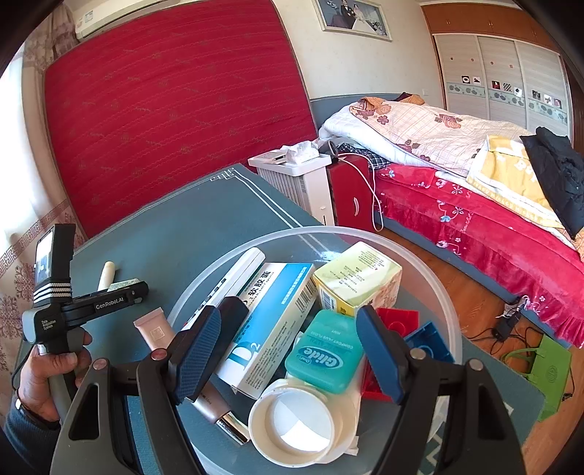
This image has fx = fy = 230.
Along the camera's viewing axis, the point at (395, 312) is 14 centimeters out.
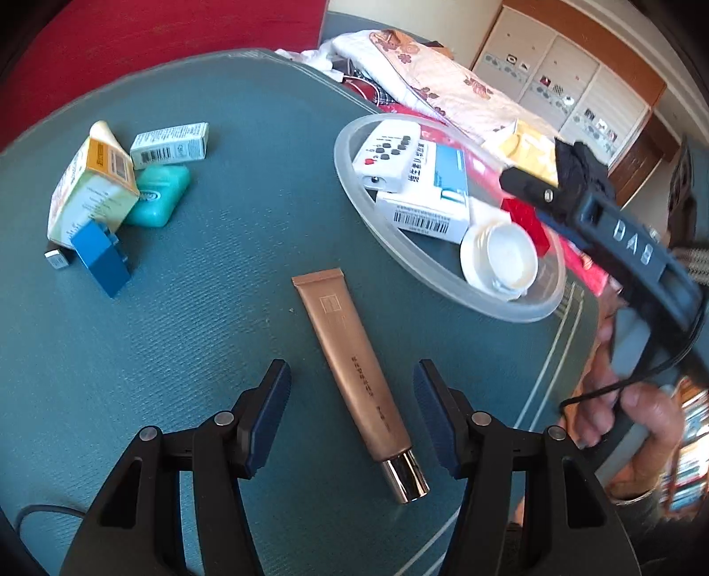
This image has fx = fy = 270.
Along the camera's viewing axis, the point at (166, 300) is 12 centimeters out.
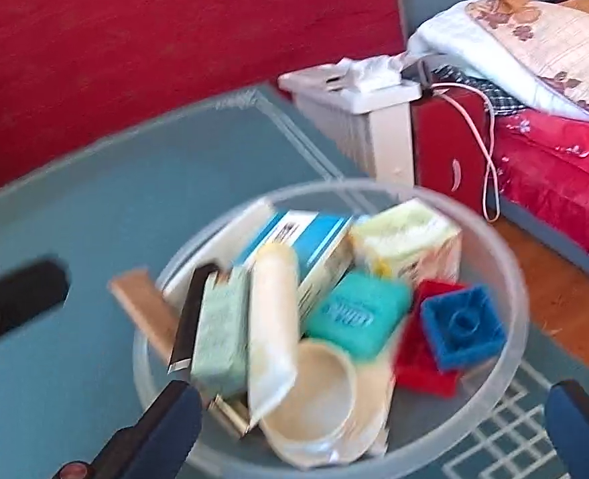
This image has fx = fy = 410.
Along the camera's viewing axis, the point at (408, 133) is 104 centimeters out.
